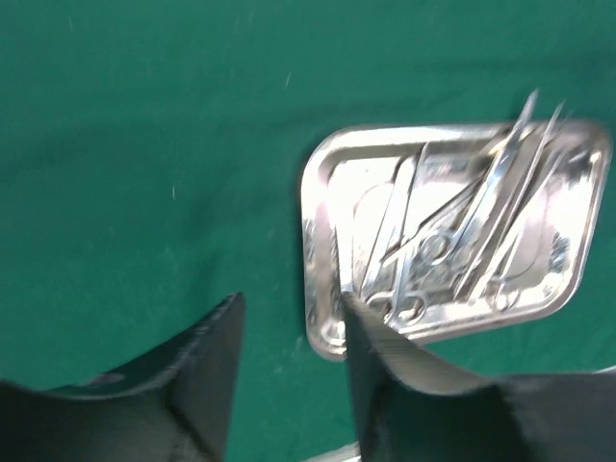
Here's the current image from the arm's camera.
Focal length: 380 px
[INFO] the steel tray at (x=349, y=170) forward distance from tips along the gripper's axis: 11.1 cm
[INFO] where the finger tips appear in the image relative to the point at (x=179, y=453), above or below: Above
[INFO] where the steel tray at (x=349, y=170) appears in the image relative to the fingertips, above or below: Above
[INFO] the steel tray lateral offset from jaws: Right 3.2 cm
